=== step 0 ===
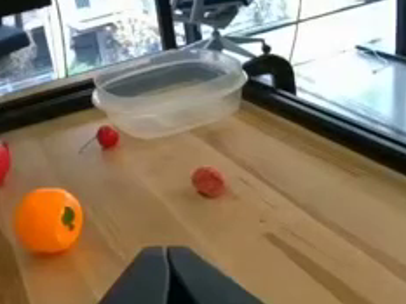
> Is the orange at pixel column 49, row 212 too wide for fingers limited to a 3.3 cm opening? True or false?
true
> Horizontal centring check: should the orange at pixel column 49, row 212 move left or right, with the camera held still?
right
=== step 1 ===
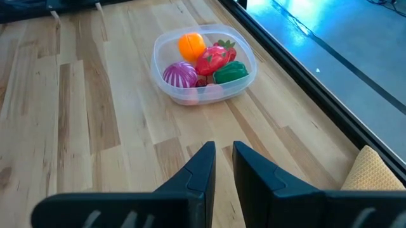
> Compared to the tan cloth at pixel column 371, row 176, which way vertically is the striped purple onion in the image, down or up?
up
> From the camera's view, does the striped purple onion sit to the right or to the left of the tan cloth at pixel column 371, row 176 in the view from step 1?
left
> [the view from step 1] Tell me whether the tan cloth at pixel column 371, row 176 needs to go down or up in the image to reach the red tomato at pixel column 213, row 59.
up
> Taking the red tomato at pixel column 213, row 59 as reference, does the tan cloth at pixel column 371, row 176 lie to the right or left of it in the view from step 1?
right
